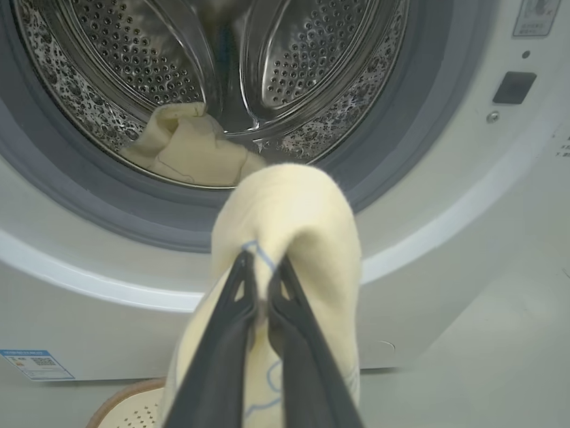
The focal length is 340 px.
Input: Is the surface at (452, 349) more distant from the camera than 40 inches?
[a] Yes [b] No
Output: [b] No
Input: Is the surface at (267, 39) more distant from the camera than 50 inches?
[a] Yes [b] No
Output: [b] No
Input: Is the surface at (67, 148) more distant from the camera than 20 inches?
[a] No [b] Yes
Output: [a] No
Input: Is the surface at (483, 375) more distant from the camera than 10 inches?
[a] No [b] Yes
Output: [b] Yes
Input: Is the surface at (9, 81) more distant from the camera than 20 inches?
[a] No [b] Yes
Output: [a] No
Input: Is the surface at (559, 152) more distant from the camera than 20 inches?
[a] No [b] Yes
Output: [a] No
